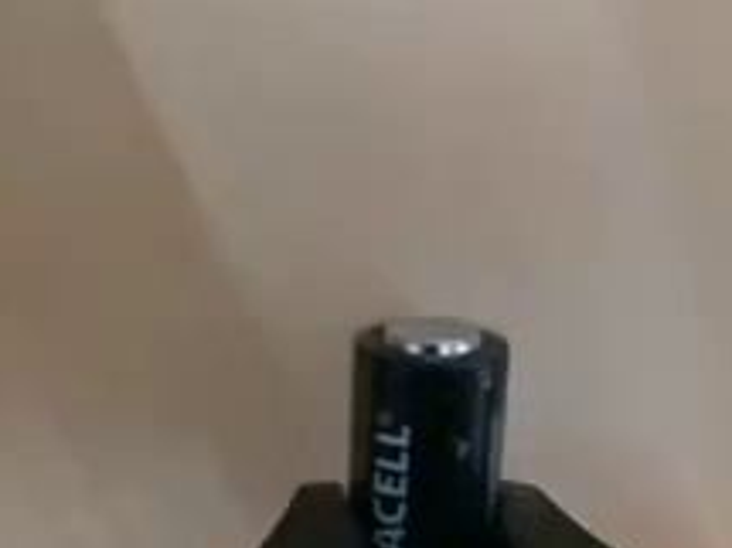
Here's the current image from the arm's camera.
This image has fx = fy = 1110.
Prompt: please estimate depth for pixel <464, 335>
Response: The camera is 3.8 in from pixel <464, 335>.

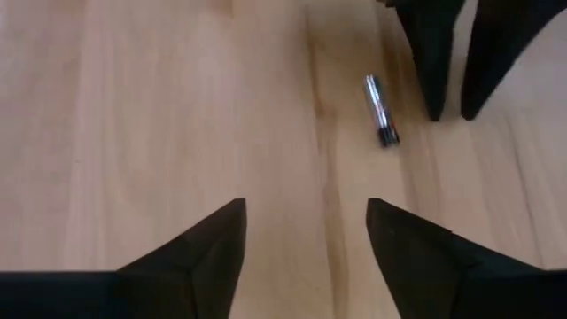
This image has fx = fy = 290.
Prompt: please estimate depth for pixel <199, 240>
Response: The camera is 2.8 in from pixel <199, 240>.

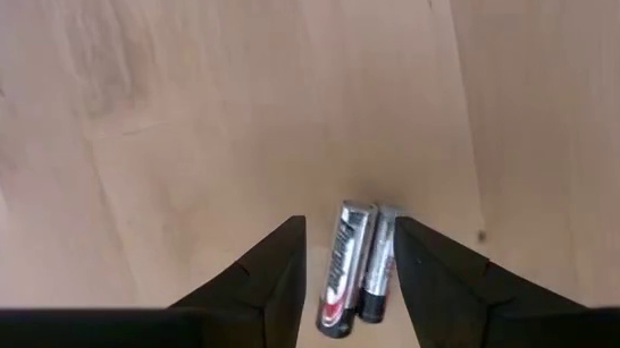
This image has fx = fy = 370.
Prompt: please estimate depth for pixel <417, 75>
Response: The camera is 4.8 in from pixel <417, 75>.

